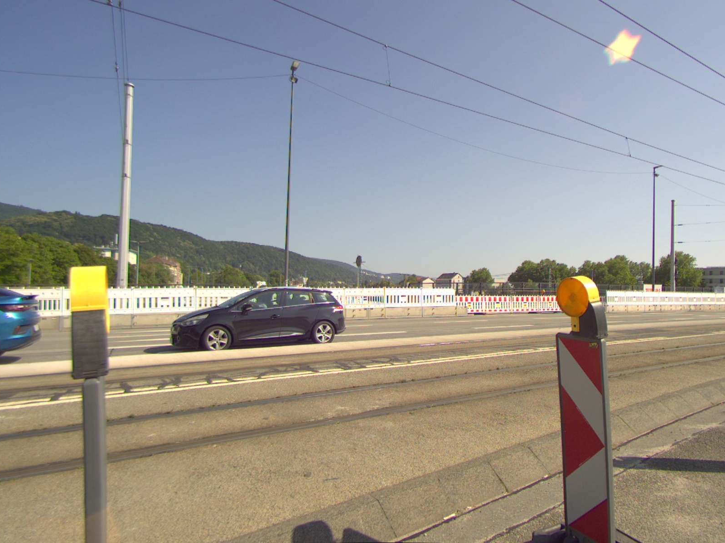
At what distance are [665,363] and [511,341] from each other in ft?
11.2

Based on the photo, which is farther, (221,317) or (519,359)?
(221,317)

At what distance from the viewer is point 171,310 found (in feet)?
58.2

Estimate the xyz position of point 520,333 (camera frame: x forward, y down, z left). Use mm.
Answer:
(11668, 1588, -4231)

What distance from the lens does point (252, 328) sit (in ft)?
34.8

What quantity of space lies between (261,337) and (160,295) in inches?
350

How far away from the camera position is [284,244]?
2293 cm

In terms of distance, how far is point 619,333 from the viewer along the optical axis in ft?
37.9

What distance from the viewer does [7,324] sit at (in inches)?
340

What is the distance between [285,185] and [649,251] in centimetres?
3381

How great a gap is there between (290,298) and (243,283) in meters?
7.55

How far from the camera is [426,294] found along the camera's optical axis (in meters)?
23.1

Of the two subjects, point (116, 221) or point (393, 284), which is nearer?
point (116, 221)

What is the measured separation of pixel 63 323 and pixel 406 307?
14086mm

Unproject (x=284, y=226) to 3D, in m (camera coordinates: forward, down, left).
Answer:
(22.99, -2.19, 3.94)

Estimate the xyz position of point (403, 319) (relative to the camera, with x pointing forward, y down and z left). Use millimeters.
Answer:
(18554, 1935, -1715)

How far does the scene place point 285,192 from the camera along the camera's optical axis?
23120 millimetres

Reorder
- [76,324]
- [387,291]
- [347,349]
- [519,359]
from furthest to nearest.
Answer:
1. [387,291]
2. [76,324]
3. [347,349]
4. [519,359]

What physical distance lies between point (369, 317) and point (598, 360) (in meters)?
13.0

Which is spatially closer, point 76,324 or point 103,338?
point 103,338

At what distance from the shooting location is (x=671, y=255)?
40336 mm

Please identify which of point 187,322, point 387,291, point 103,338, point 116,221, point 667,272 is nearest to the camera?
point 187,322

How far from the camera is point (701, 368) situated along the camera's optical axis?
21.3 ft
